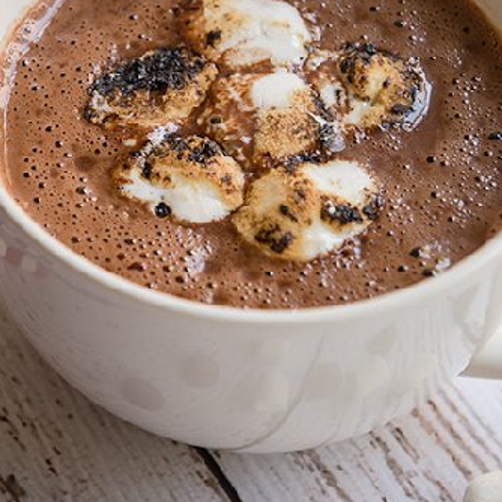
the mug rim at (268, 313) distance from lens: 0.322 metres
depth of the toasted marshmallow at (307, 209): 0.352 metres
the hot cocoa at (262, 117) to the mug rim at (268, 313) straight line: 0.054 metres
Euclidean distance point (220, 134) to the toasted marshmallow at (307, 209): 0.024 metres
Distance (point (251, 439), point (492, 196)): 0.059 metres
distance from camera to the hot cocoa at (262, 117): 0.367 metres
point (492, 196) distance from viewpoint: 0.361 metres
